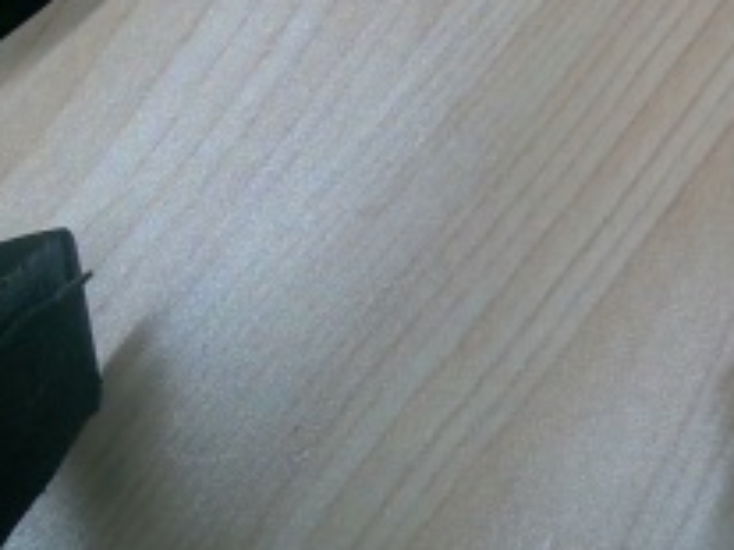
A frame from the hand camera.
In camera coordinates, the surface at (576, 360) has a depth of ninety-six millimetres.
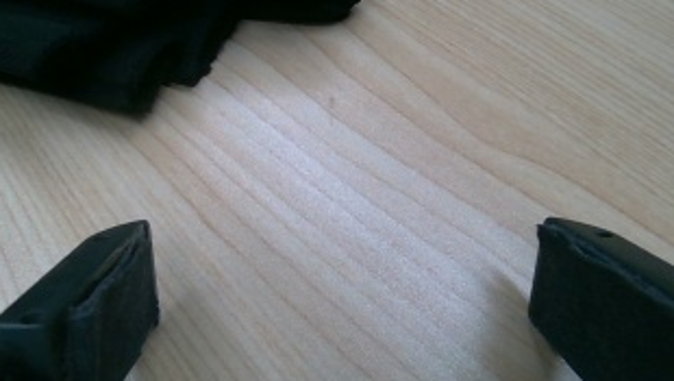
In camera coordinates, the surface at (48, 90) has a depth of one hundred twenty-seven millimetres.
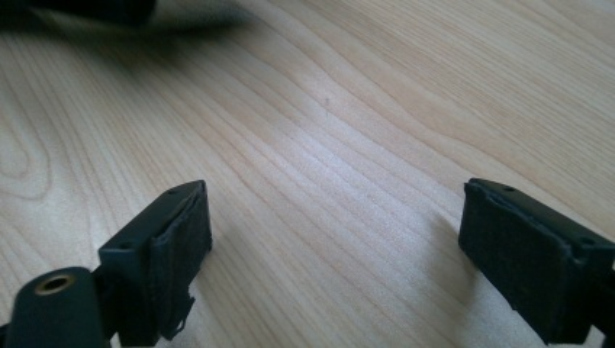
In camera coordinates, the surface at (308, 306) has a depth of ninety-three millimetres.
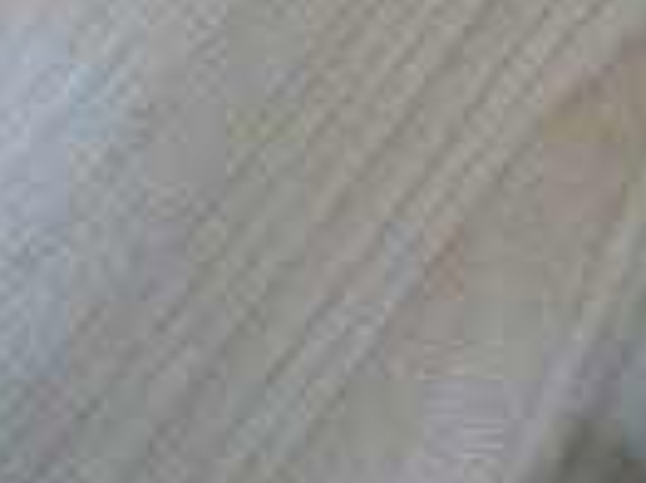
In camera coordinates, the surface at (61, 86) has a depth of one hundred twelve millimetres.
